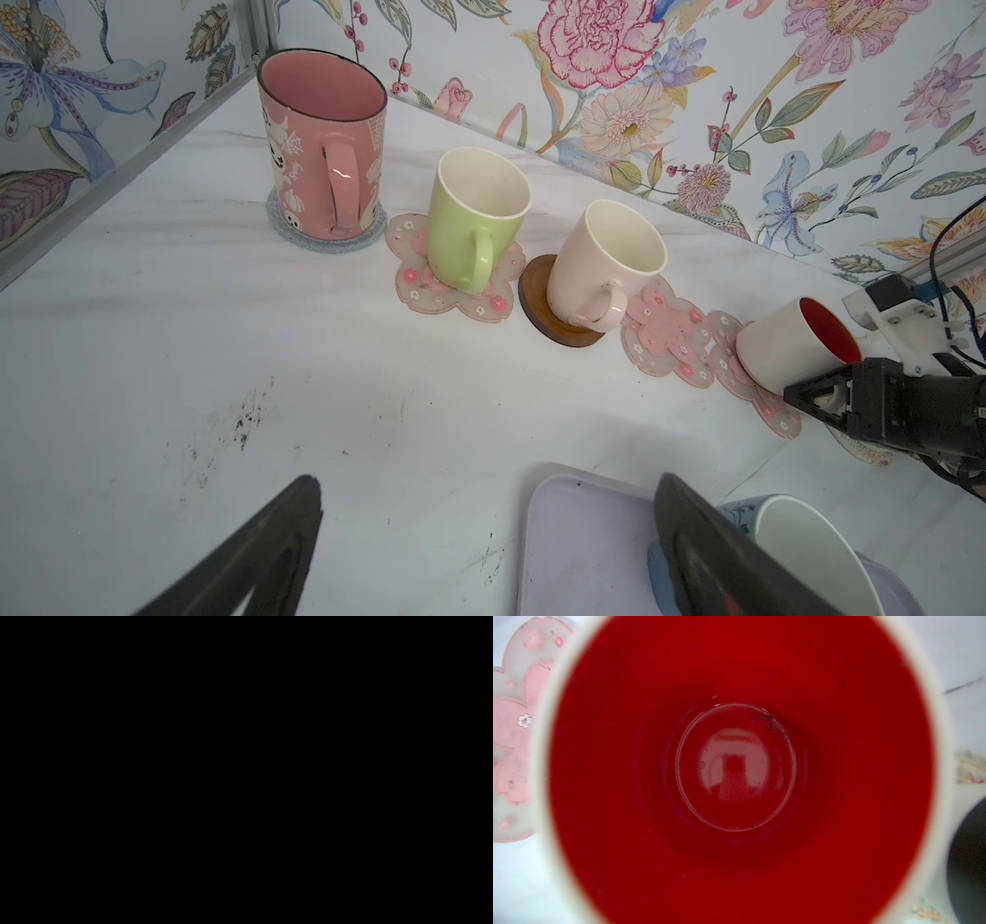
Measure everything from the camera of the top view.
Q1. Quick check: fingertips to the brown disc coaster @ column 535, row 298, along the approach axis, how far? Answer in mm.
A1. 267 millimeters or so.

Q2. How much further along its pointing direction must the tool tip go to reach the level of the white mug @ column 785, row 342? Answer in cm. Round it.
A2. 25 centimeters along the approach axis.

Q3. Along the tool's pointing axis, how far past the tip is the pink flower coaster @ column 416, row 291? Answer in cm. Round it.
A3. 24 centimeters ahead.

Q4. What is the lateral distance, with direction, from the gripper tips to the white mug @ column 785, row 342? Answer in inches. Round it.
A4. I'd say 13 inches right.

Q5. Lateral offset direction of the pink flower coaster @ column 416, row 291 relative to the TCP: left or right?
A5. That's left.

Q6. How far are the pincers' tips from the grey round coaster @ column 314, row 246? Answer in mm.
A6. The gap is 290 millimeters.

